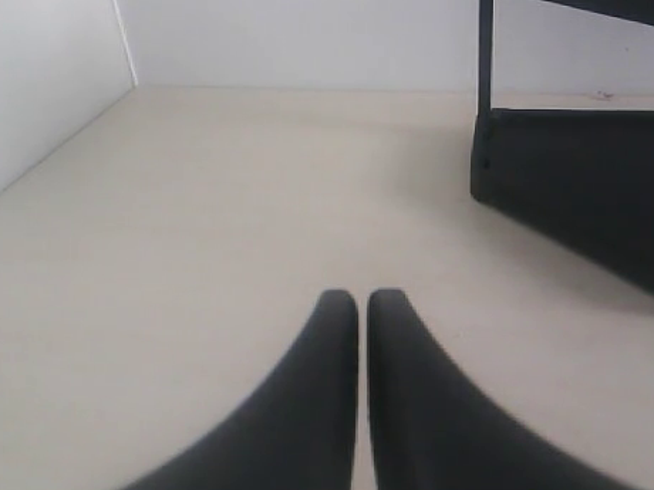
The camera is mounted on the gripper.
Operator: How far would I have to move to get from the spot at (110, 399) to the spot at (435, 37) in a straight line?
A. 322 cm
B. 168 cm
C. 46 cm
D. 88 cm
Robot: C
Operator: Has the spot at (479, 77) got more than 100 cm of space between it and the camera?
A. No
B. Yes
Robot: A
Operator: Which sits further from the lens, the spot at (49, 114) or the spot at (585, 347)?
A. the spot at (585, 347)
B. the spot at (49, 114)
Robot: B
